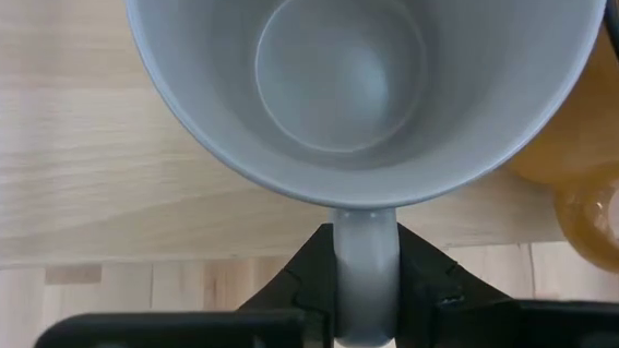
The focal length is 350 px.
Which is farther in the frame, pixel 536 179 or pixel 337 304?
pixel 536 179

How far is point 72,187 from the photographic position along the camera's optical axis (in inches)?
6.93

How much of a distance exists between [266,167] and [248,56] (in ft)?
0.229

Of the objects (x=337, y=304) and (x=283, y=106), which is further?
(x=283, y=106)

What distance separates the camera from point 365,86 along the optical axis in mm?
136

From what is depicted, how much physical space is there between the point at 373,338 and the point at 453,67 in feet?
0.295

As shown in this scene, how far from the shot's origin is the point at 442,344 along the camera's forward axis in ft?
0.186

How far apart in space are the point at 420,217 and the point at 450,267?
11.2 centimetres

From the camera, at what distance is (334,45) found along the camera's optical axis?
13.6 cm

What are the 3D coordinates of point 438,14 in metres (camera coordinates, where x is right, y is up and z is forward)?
(0.046, 0.057, 0.125)

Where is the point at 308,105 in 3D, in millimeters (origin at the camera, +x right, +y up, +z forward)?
(0, 26, 134)

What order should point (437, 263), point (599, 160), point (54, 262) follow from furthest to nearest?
point (54, 262) > point (599, 160) > point (437, 263)

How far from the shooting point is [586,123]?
0.395 feet

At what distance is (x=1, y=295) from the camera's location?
0.979 ft

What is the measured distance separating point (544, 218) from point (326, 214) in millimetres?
117

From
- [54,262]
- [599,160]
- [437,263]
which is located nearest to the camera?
[437,263]

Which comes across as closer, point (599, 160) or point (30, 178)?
point (599, 160)

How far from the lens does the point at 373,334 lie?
0.273ft

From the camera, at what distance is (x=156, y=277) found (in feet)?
1.003

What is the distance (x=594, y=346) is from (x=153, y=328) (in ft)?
0.146

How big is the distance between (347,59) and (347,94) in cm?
1.4

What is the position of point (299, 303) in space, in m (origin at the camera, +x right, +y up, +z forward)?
(-0.002, -0.022, 0.060)

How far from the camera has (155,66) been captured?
7.2 cm
